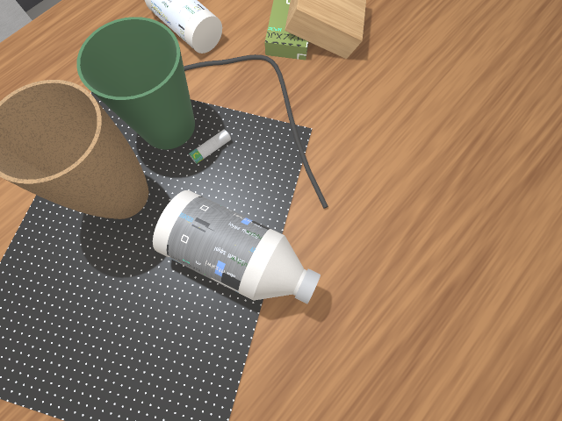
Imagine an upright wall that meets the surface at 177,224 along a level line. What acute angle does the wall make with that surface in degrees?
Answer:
81°.
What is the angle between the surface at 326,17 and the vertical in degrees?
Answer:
68°.
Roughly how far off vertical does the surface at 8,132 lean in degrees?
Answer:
1°.
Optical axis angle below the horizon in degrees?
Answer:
72°.
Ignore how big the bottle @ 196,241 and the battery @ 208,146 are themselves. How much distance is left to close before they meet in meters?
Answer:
0.050 metres.
